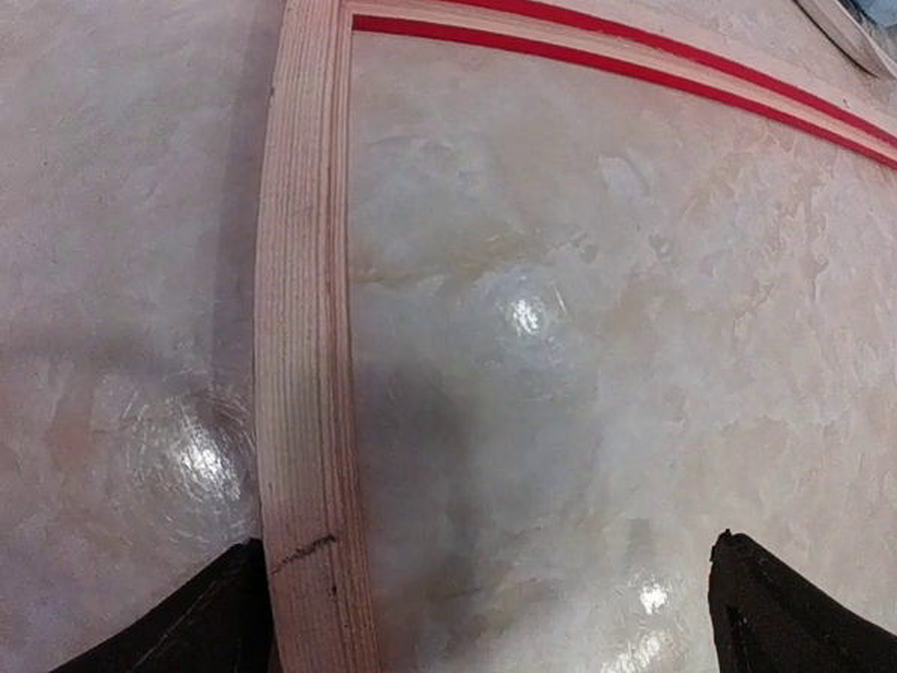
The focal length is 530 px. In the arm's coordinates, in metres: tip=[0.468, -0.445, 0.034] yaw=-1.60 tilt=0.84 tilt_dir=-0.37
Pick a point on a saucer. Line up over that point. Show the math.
Saucer: pixel (842, 20)
Spot straight below the gripper: (456, 561)
Offset right in the picture ≈ 0.249 m
Offset up in the picture ≈ 0.273 m
Picture right, in the arm's axes = (cos(yaw), sin(yaw)) = (cos(-1.60), sin(-1.60)) = (-0.029, -1.000)
Picture up, in the arm's axes = (-sin(yaw), cos(yaw)) = (1.000, -0.029)
Move = offset right × picture right + offset up × picture up = 0.249 × (-0.029, -1.000) + 0.273 × (1.000, -0.029) = (0.266, -0.257) m
Target = tip + move = (0.468, -0.445) + (0.266, -0.257) = (0.734, -0.702) m
Length of the move = √(0.266² + (-0.257)²) = 0.370 m
Lined up before moving (within 0.02 m)? 0.370 ≥ 0.02, so no
